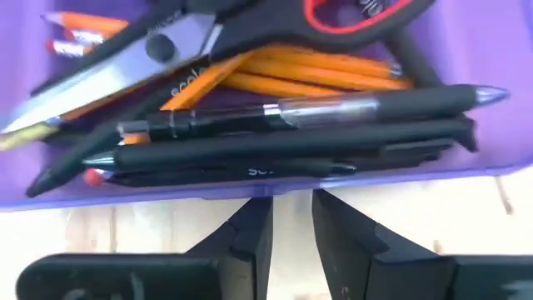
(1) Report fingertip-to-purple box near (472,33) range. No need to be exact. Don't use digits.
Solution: eleven centimetres
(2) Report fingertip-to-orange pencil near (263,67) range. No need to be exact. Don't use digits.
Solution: five centimetres
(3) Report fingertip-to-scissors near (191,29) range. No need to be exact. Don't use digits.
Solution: seven centimetres
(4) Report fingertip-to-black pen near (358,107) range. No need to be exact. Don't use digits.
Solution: four centimetres
